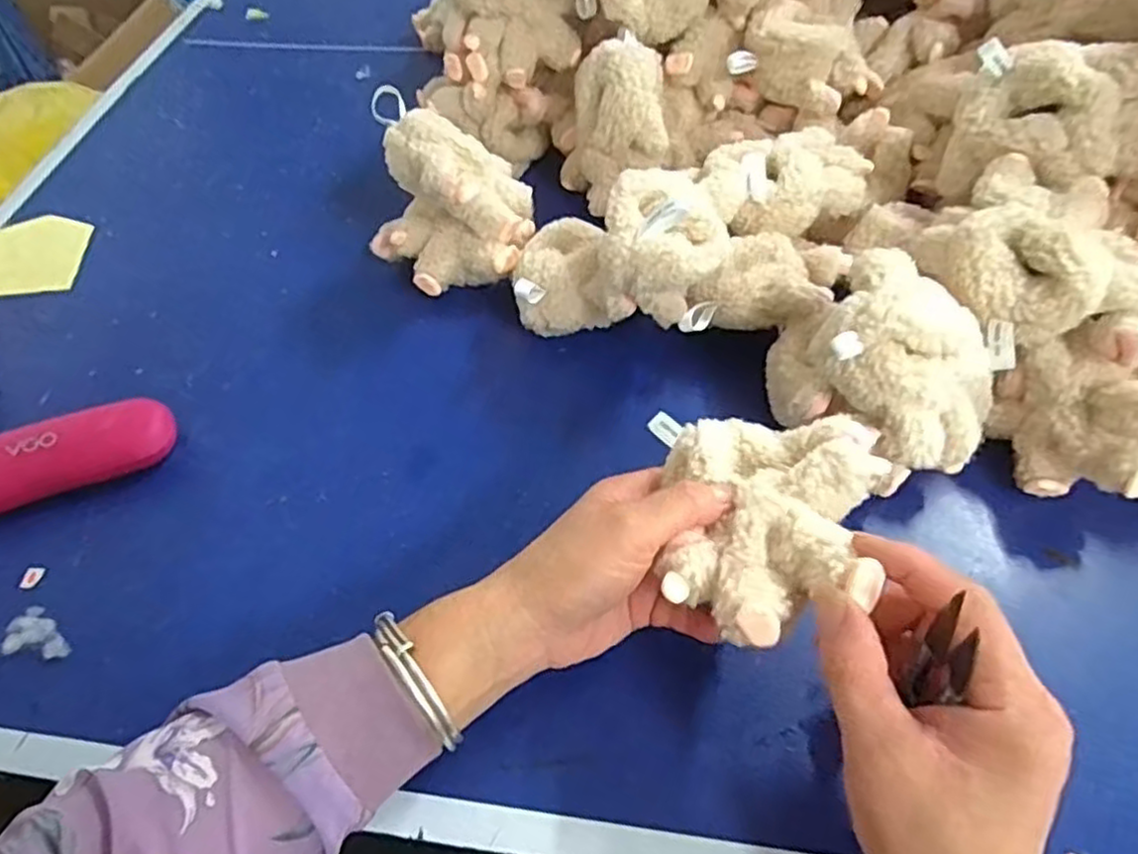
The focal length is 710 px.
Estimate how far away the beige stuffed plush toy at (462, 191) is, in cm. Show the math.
Edge pixels: (433, 109), (433, 297)
Real size ≈ 14.0 cm
Size in pixels = 297 − 109 = 188 px
Distance from the camera = focal length × real size ÷ size in pixels = 710 × 14.0 ÷ 188 = 52.9 cm
